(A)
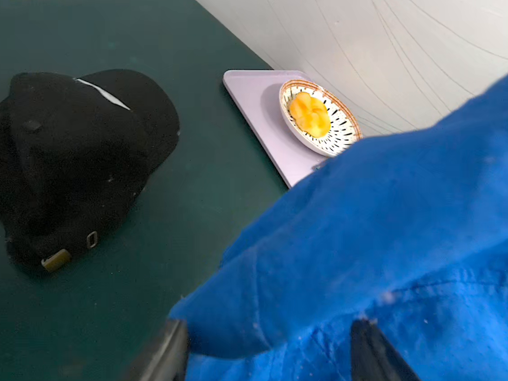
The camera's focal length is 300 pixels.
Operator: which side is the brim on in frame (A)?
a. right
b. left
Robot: b
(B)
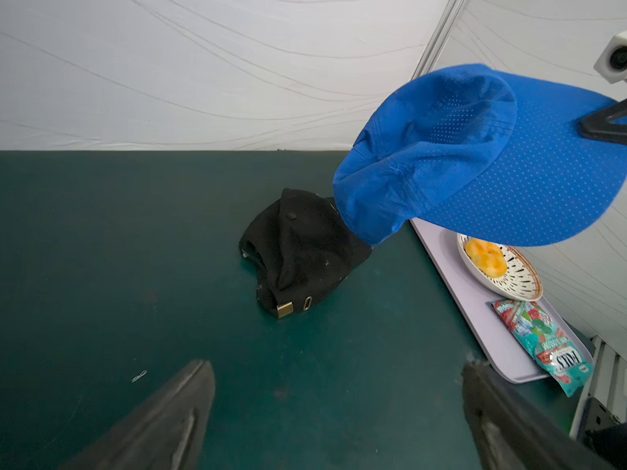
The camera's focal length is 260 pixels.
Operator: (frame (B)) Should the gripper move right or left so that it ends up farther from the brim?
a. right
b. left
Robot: b
